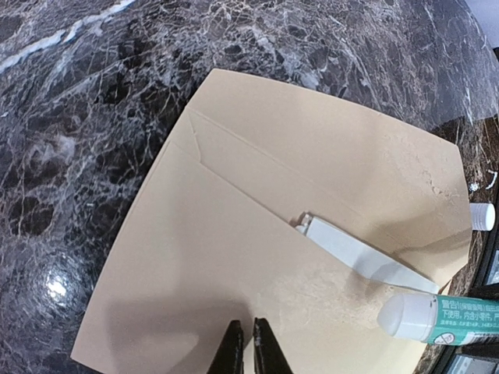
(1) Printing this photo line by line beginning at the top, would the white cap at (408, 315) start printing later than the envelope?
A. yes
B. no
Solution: A
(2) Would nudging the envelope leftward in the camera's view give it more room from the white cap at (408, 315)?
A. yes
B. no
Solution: A
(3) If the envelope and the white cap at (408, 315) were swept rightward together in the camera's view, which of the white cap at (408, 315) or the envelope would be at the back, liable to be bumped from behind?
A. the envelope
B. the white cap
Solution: A
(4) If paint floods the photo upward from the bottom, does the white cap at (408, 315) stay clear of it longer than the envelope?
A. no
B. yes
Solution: A
